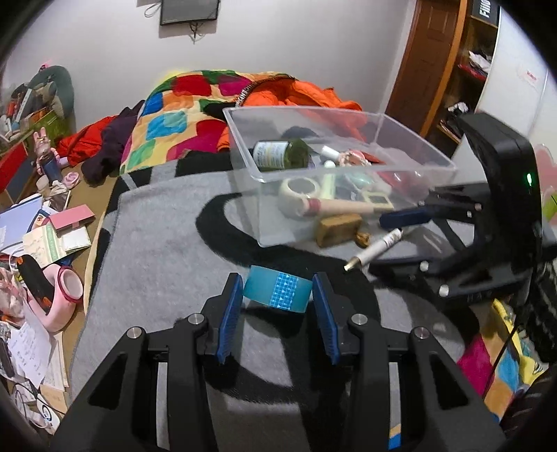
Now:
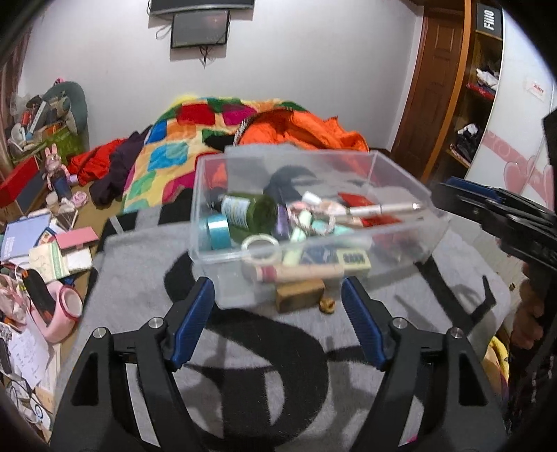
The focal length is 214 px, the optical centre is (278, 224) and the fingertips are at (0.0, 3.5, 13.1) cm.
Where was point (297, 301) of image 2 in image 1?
[336, 236]
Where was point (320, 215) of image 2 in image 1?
[340, 164]
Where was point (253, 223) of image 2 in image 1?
[288, 165]
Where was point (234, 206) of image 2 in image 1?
[269, 149]
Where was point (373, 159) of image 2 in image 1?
[380, 119]
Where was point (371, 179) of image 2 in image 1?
[378, 139]
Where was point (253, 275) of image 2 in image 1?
[299, 208]
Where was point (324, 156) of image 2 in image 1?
[338, 113]
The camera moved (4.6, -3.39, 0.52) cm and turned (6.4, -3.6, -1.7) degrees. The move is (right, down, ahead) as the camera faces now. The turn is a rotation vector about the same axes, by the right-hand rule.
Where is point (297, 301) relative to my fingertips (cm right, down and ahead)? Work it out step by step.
Same point in image 1: (336, 236)
Lens distortion: small
Without the rotation = (336, 236) rotated by (-6.4, 3.6, 1.7) degrees = (351, 263)
Disparity in x = 351 - 297 = 54 px
Pixels from centre = 351 - 278 = 73 px
Depth = (focal length × move right - pixels from centre × move ahead) / disparity = (214 × 4.6 - 73 × 0.52) / 54 = (984.4 - 37.96) / 54 = 946.44 / 54 = 17.5 cm
Right of the camera ≈ 1.7 cm
Down from the camera ≈ 6.7 cm
Offset = (right, down, depth) - fingertips = (1.7, 6.7, 17.5) - (0.0, 3.5, 13.1) = (1.7, 3.2, 4.4) cm
Would closing now pinch that exact spot? no
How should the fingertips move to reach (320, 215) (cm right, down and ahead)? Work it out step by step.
Same point in image 1: (340, 164)
Lens distortion: too large to triangulate
Depth ≈ 25.1 cm
Right of the camera = (x - centre x) × depth / focal length = (320 - 278) × 25.1 / 214 = 4.9 cm
Down from the camera = (y - centre y) × depth / focal length = (215 - 224) × 25.1 / 214 = -1.1 cm
Offset = (right, down, depth) - fingertips = (4.9, -1.1, 25.1) - (0.0, 3.5, 13.1) = (4.9, -4.6, 12.0) cm
Would closing now pinch that exact spot? no
